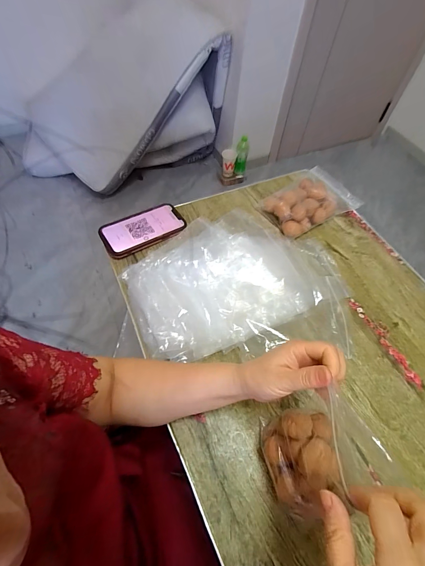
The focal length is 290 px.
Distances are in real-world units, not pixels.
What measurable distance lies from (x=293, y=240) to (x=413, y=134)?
1829mm

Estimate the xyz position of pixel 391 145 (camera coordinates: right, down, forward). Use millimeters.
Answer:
(1102, -842, 1798)

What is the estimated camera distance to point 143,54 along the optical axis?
3.966 feet

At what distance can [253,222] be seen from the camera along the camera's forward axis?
1.913 feet

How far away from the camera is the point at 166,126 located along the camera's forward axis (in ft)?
4.361

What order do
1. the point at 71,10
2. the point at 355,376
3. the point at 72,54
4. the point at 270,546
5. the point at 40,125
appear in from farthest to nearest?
the point at 40,125 → the point at 72,54 → the point at 71,10 → the point at 355,376 → the point at 270,546

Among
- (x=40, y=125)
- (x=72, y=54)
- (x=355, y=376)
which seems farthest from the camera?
(x=40, y=125)

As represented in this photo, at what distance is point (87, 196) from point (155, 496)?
141.3cm

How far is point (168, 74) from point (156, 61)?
6.6 centimetres

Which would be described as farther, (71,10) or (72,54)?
(72,54)

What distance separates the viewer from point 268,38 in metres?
1.207

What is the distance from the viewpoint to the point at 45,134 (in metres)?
1.392

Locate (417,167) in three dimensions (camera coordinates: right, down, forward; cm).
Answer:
(119.6, -67.6, 170.8)

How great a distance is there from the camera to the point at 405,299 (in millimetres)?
529

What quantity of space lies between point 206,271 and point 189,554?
452 mm

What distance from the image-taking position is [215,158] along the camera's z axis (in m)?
1.678

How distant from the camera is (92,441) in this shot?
0.954 feet

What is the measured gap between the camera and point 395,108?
1.779 metres

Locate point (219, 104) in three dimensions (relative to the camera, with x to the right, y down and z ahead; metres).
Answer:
(0.033, -0.900, 1.472)

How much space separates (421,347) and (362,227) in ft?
0.861

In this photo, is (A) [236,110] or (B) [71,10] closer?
(B) [71,10]

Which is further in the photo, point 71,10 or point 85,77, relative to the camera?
point 85,77

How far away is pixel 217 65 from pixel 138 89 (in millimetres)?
375
